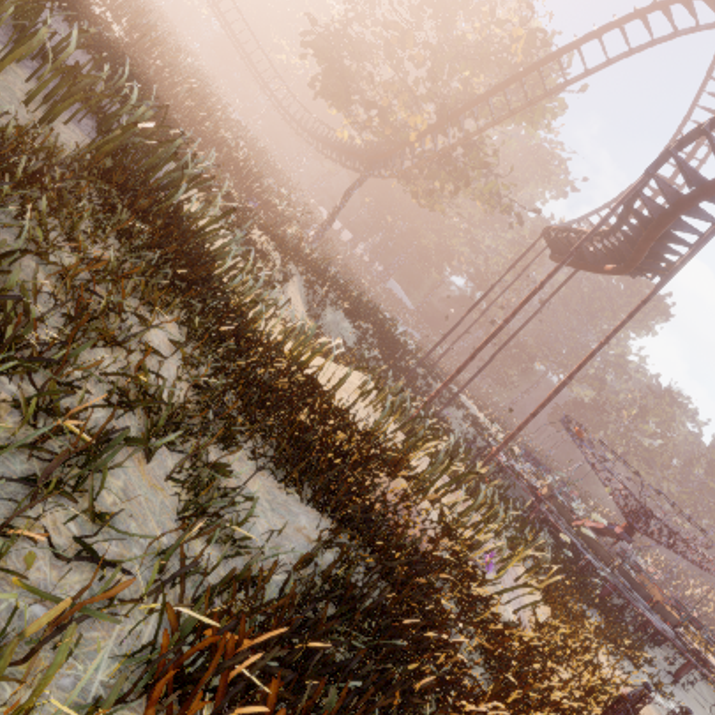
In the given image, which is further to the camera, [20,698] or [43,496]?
[43,496]

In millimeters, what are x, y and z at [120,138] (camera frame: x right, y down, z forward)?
(-2975, -2763, 6637)

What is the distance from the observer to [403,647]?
4.90 m

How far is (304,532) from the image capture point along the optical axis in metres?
5.89

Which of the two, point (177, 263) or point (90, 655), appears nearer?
point (90, 655)

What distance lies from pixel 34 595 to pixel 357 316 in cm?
2196

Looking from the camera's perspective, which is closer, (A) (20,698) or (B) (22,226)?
(A) (20,698)

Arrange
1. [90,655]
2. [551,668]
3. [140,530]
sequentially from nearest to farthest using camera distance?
[90,655] < [140,530] < [551,668]

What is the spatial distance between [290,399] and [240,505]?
128 inches

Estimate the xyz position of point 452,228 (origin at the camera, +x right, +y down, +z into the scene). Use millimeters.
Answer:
(12782, -17916, 75781)

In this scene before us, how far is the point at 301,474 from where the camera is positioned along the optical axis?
677 centimetres

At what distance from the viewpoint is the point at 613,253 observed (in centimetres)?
1979

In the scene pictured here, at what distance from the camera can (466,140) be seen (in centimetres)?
2826

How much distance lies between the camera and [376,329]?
82.4 feet

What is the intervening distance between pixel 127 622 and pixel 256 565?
5.76 ft

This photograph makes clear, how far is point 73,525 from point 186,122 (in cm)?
2191

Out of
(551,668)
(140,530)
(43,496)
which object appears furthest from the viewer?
(551,668)

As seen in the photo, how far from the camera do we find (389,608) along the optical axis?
531cm

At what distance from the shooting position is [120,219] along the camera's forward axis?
587cm

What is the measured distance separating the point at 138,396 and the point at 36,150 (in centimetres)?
284

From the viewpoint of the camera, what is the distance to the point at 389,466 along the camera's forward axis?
876 centimetres

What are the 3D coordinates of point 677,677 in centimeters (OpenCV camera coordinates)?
(1014, 999, 2018)

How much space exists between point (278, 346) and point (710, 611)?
56.1m
